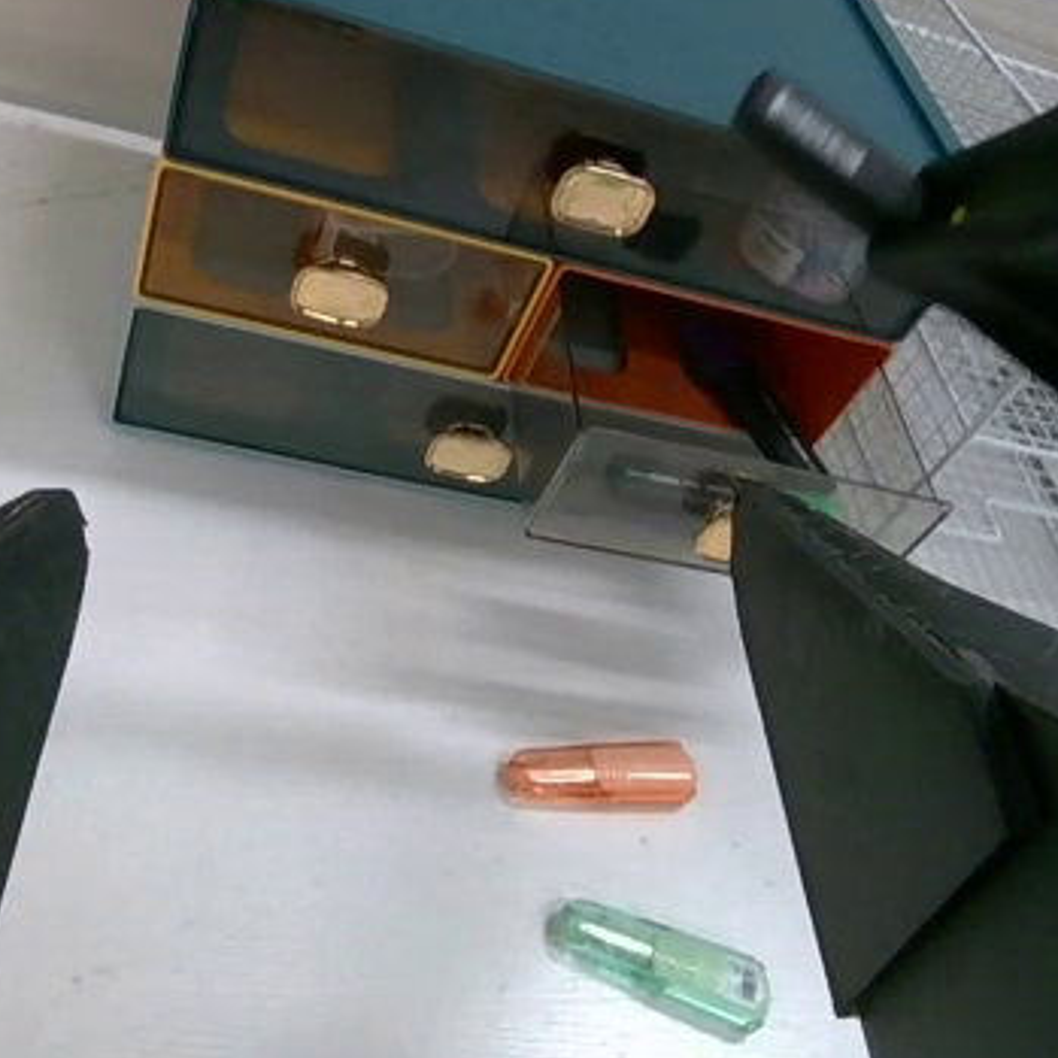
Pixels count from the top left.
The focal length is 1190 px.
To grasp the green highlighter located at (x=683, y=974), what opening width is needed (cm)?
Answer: approximately 2.8 cm
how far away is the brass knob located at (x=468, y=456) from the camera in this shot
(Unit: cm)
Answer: approximately 54.9 cm
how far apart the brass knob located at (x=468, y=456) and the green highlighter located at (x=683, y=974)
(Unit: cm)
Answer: approximately 23.0 cm
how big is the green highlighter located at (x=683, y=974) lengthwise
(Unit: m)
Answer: approximately 0.087 m
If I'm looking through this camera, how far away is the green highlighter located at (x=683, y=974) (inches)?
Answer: approximately 17.3 in
